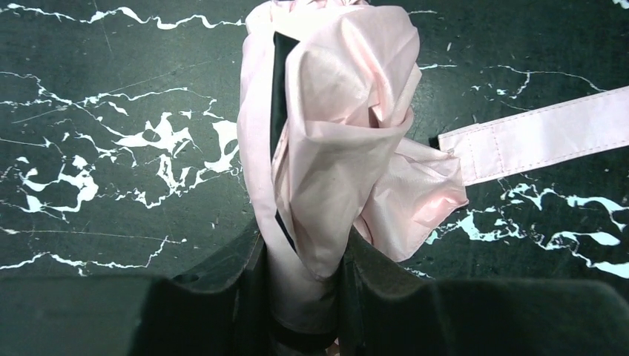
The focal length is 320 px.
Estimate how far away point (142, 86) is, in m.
0.168
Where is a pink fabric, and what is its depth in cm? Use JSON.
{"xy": [348, 174], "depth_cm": 9.7}
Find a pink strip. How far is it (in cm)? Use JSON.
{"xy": [564, 131], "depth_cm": 16.7}
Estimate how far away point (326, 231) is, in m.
0.098
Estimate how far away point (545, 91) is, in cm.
16.7
